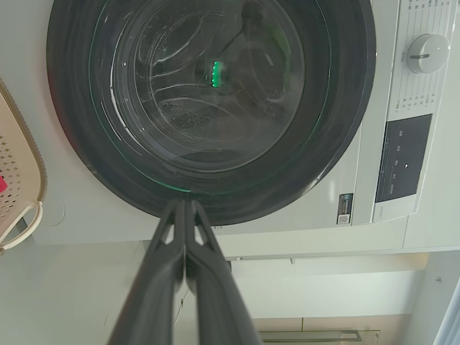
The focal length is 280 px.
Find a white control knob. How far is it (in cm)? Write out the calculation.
Pixel: (429, 50)
Edge pixels: (408, 53), (448, 53)
Span in the image = 448 − 408 = 40 px
Physical span ≈ 5.6 cm
Distance from the camera = focal length × physical span ÷ span in the image = 280 × 5.6 ÷ 40 = 39.2 cm
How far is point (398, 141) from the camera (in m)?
0.47
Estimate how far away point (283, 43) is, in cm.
42.2
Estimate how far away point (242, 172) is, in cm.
47.1
